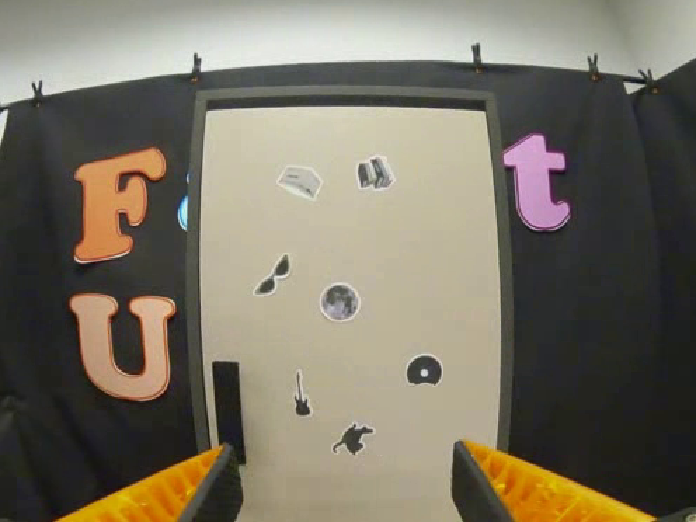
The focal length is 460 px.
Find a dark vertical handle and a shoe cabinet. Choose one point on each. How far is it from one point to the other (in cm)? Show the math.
Dark vertical handle: at (228, 409), depth ≈ 45.6 cm
Shoe cabinet: at (352, 354), depth ≈ 48.4 cm
Gap across the image ≈ 14.9 cm
Depth gap = 48.4 − 45.6 = 2.8 cm
Total distance = √(gap across the image² + depth gap²) = √(14.9² + 2.8²) = 15.2 cm
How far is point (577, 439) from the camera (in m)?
1.048
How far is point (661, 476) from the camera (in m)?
0.910
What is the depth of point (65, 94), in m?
1.082
